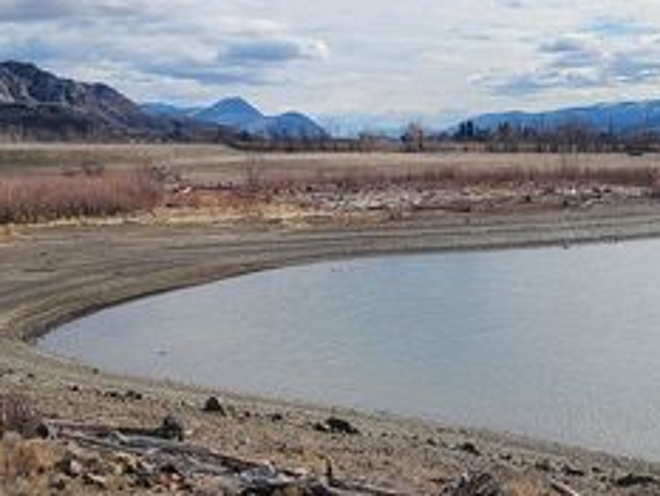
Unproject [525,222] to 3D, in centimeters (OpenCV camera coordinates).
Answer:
(699, -91, 5096)

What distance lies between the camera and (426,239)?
4581 cm

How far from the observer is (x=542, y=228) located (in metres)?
49.6

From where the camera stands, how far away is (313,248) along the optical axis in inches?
1665

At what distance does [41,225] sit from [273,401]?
2615 cm

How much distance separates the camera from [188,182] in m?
67.2

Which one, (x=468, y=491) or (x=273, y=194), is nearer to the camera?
(x=468, y=491)

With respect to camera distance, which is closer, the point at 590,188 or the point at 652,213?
the point at 652,213

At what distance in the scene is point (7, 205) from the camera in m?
45.8

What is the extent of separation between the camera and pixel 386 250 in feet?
142

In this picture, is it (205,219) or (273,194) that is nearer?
(205,219)

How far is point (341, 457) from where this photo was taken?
1357cm

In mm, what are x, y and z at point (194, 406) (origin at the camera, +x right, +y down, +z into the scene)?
(-1624, 1903, 17280)

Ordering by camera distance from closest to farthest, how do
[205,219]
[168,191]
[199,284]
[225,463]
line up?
1. [225,463]
2. [199,284]
3. [205,219]
4. [168,191]

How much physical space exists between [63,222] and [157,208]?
5.74 meters

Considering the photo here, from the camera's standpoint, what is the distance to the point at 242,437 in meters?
14.2

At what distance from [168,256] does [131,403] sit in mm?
21946

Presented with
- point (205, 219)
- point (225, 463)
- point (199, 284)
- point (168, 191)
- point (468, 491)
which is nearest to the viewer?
point (468, 491)

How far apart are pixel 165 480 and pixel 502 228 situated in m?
38.9

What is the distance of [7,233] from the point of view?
41470mm

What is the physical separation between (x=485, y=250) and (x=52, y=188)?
588 inches

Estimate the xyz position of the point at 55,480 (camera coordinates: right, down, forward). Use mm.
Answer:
(-2013, 1707, 10638)

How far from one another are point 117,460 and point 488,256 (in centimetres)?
3198
